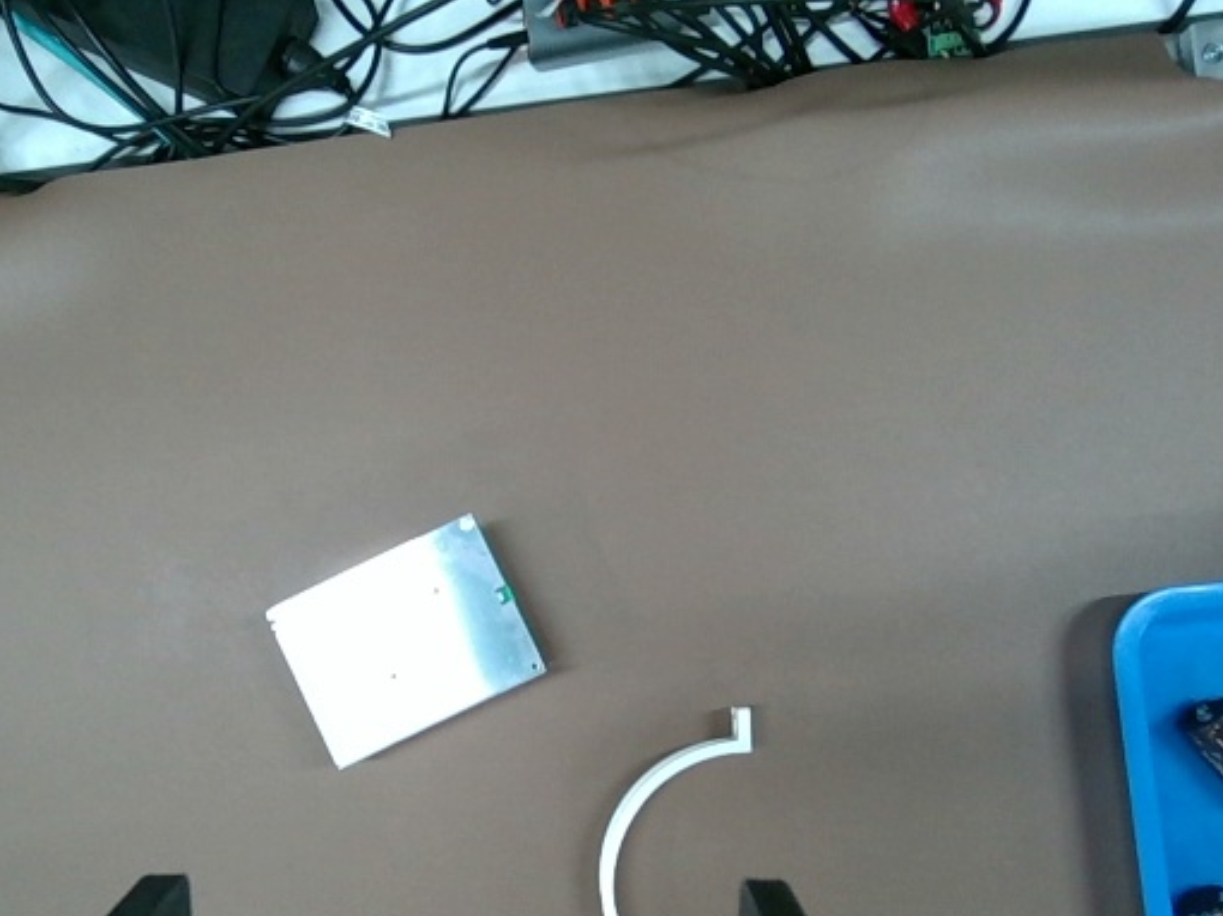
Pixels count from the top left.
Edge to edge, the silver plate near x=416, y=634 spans 130 mm.
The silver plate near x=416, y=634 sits 520 mm from the camera.
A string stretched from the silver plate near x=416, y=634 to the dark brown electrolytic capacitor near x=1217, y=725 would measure 445 mm.
